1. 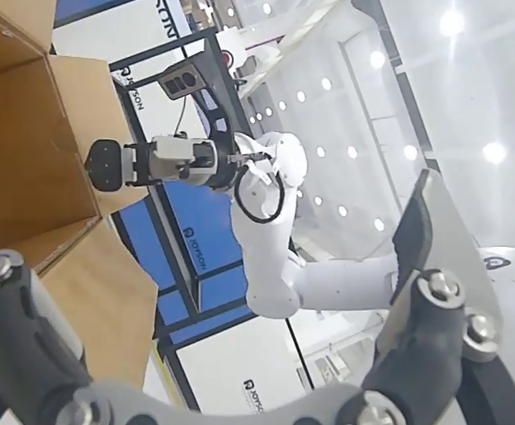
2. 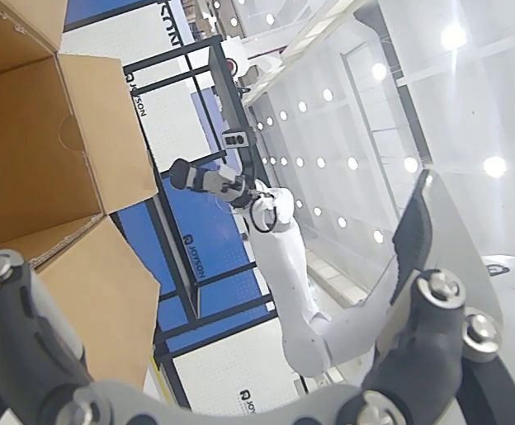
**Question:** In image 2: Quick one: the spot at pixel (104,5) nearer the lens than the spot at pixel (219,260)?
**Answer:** yes

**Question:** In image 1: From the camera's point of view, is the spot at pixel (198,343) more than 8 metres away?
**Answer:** no

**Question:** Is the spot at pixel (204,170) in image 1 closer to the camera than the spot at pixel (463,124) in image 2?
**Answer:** yes

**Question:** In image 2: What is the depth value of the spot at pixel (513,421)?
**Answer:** 0.08 metres

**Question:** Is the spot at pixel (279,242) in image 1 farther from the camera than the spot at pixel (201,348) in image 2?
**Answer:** no

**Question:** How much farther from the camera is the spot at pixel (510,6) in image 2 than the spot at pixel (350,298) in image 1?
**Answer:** 3.62 metres

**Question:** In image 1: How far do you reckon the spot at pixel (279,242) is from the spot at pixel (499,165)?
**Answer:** 5.29 metres

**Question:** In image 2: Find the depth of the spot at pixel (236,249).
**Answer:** 3.43 metres

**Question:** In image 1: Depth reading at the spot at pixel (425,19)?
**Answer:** 5.10 metres

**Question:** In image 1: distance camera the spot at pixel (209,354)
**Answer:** 3.46 metres

